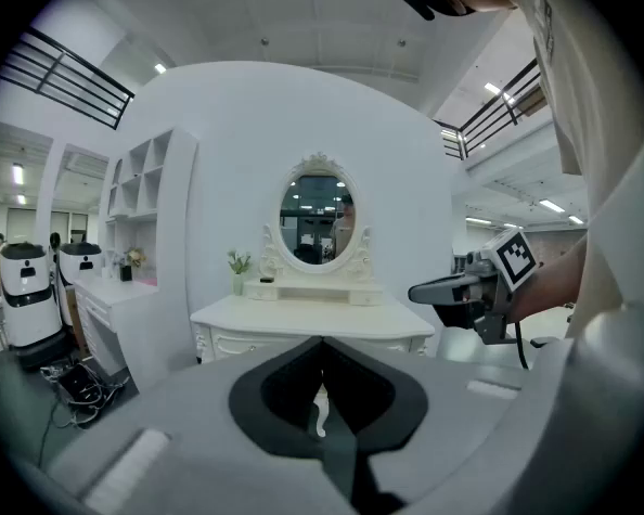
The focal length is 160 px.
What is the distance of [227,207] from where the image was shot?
1.025 m

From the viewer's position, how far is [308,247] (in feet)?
3.310

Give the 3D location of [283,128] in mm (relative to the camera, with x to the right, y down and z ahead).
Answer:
(-274, -917, 967)

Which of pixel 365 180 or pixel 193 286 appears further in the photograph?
pixel 193 286

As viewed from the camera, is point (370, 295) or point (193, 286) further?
point (193, 286)

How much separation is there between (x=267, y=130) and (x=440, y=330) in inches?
75.28

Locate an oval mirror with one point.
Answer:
(318, 218)

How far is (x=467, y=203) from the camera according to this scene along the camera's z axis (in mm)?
2505

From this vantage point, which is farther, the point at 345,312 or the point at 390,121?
the point at 390,121

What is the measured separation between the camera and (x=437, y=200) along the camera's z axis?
941mm

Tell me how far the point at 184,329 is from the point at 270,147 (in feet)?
5.048

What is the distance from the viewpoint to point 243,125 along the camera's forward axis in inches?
38.82

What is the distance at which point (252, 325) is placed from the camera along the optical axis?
0.567 metres

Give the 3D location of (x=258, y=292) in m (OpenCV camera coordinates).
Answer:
(-0.350, 0.192, 0.858)

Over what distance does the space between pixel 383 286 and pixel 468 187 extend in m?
3.359

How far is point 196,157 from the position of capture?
101.9 cm

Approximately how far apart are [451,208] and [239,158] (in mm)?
1549

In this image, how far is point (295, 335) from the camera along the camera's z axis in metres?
0.555
